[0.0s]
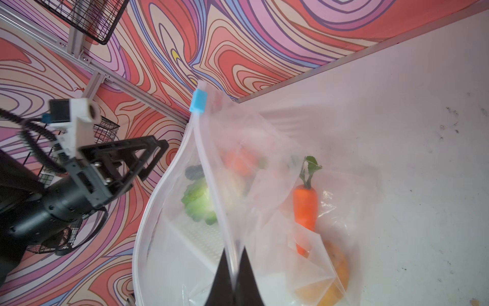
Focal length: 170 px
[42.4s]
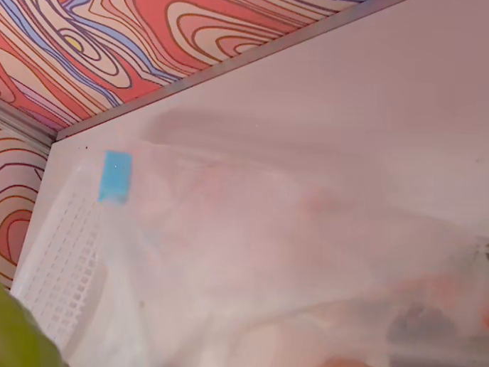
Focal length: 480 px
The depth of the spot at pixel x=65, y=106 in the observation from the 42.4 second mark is 0.830 m.
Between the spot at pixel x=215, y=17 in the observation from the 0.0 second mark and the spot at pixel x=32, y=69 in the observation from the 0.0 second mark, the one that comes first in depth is the spot at pixel x=215, y=17 in the observation from the 0.0 second mark.
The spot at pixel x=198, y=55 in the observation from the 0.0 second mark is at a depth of 0.526 m.
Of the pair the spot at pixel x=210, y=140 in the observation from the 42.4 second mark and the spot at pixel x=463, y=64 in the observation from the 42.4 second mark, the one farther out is the spot at pixel x=210, y=140 in the observation from the 42.4 second mark.
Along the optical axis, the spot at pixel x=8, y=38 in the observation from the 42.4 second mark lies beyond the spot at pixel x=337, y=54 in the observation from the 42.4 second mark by 0.138 m.
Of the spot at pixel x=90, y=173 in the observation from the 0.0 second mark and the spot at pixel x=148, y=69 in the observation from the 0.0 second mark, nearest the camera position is the spot at pixel x=90, y=173 in the observation from the 0.0 second mark.
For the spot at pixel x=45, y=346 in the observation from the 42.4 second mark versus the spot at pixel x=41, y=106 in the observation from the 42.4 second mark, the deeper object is the spot at pixel x=41, y=106 in the observation from the 42.4 second mark.
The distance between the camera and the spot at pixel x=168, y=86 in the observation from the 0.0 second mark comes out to 0.691 m.
